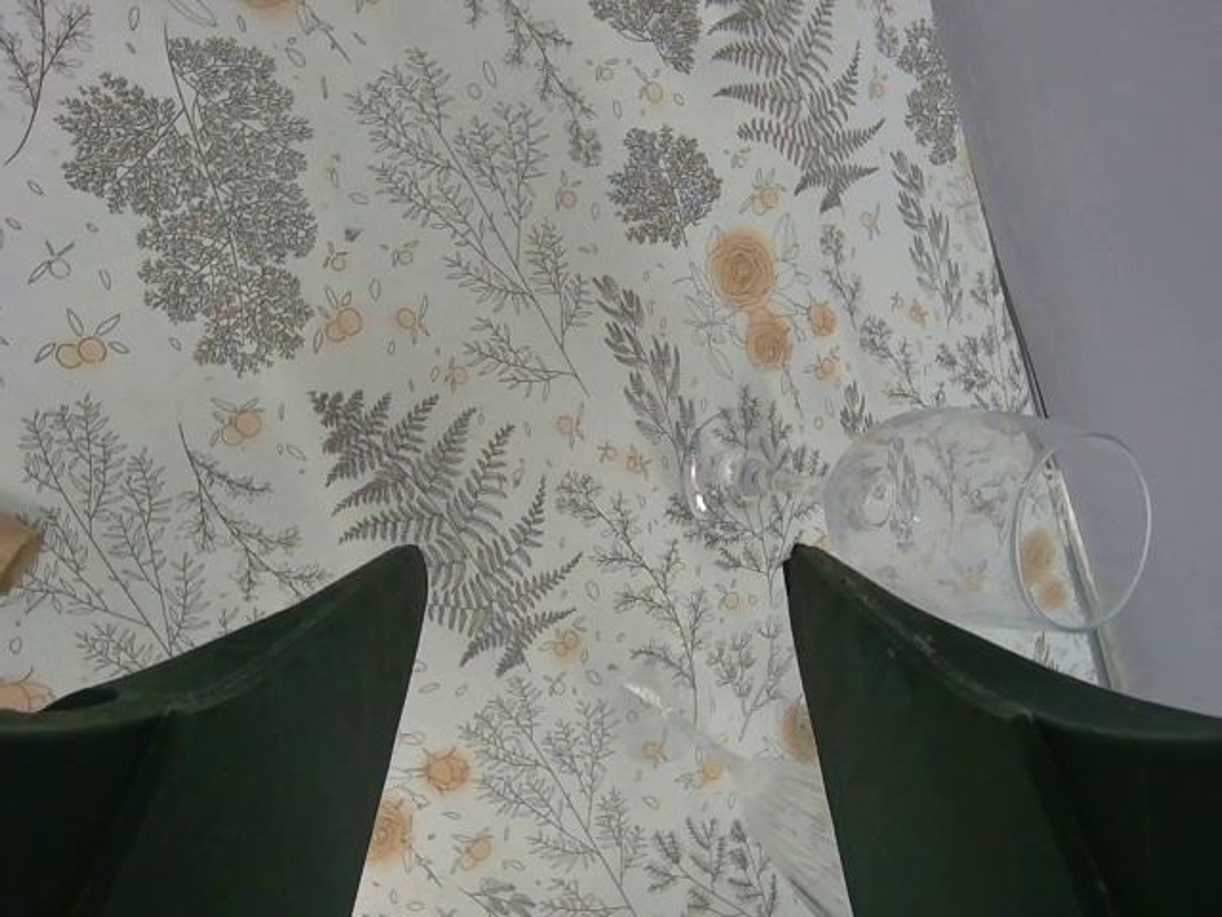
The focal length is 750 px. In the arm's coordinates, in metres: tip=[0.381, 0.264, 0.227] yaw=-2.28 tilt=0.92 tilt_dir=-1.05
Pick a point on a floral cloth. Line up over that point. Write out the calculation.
Floral cloth: pixel (367, 276)
Spot straight below the gripper: (425, 497)
Error right in the picture ≈ -0.025 m
Error up in the picture ≈ 0.097 m
Picture right, in the arm's axes = (cos(yaw), sin(yaw)) = (cos(-2.28), sin(-2.28)) = (-0.651, -0.759)
Picture up, in the arm's axes = (-sin(yaw), cos(yaw)) = (0.759, -0.651)
Move = error right × picture right + error up × picture up = -0.025 × (-0.651, -0.759) + 0.097 × (0.759, -0.651) = (0.090, -0.044) m
Target = tip + move = (0.381, 0.264) + (0.090, -0.044) = (0.471, 0.220) m
Length of the move = √(0.090² + (-0.044)²) = 0.100 m
Lined up already (within 0.02 m)? 0.100 ≥ 0.02, so no
